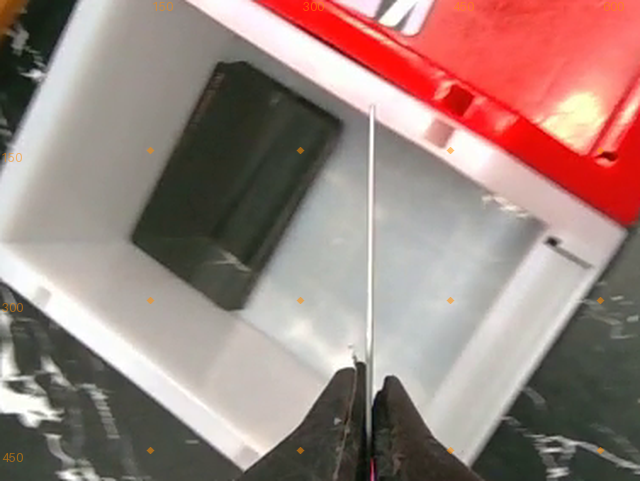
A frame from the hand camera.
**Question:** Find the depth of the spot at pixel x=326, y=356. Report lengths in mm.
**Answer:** 294 millimetres or so.

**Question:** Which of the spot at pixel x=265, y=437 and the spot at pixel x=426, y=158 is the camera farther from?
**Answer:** The spot at pixel x=426, y=158, I'd say.

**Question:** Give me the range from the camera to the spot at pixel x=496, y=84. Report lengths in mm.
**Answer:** 267 millimetres or so.

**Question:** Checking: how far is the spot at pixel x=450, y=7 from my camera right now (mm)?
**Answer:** Somewhere near 274 millimetres.

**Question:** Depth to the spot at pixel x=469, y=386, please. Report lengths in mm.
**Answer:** Roughly 232 millimetres from the viewpoint.

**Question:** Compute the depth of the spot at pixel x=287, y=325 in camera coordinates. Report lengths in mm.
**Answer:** The spot at pixel x=287, y=325 sits about 300 millimetres away.

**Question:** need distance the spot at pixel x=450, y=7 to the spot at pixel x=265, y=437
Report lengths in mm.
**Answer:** 167 millimetres

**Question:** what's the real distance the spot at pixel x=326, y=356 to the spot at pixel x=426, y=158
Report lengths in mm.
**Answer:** I get 87 millimetres.

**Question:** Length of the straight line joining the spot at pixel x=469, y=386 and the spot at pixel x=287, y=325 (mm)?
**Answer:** Around 92 millimetres.

